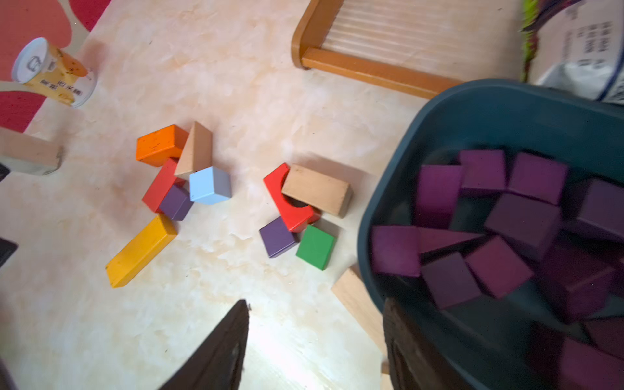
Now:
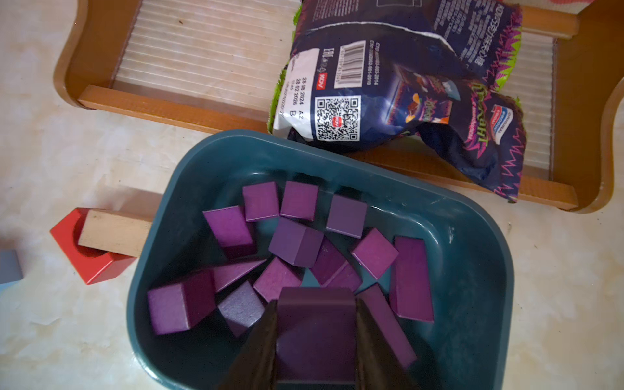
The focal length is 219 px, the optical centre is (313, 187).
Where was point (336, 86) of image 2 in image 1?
out of view
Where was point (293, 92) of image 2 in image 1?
[584, 40]
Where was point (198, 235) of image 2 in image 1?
[397, 192]
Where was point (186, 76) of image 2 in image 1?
[387, 45]
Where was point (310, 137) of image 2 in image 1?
[592, 97]
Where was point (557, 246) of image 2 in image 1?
out of view
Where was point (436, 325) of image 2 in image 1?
out of view
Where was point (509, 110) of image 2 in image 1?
out of view
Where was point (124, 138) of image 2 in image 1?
[322, 97]
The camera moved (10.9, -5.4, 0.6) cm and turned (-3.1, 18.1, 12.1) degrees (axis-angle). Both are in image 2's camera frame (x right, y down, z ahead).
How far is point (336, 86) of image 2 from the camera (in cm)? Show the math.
In image 1: out of view, so can't triangulate
Estimated depth ~ 15.2 cm
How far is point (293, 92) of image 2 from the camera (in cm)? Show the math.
In image 1: (584, 40)
Lens distortion: small, but non-square pixels can throw off triangulation
Estimated depth ~ 16.2 cm
